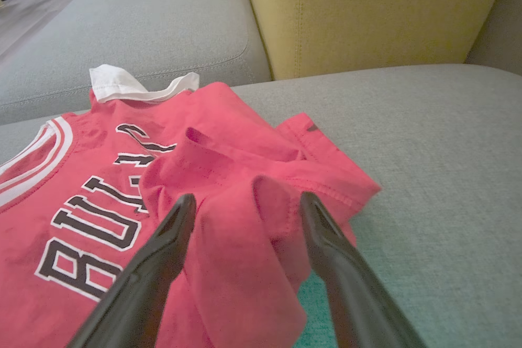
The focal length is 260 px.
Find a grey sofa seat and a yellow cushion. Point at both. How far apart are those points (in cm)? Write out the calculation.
Grey sofa seat: at (163, 24), depth ≈ 49.0 cm
Yellow cushion: at (346, 20), depth ≈ 33.9 cm
Gap across the image ≈ 30.6 cm
Depth gap = 49.0 - 33.9 = 15.1 cm
Total distance = sqrt(gap across the image^2 + depth gap^2) = sqrt(30.6^2 + 15.1^2) = 34.1 cm
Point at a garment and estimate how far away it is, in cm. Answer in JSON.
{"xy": [23, 245], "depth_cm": 16.6}
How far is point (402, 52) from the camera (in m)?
0.38
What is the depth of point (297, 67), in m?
0.41
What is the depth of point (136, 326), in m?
0.06
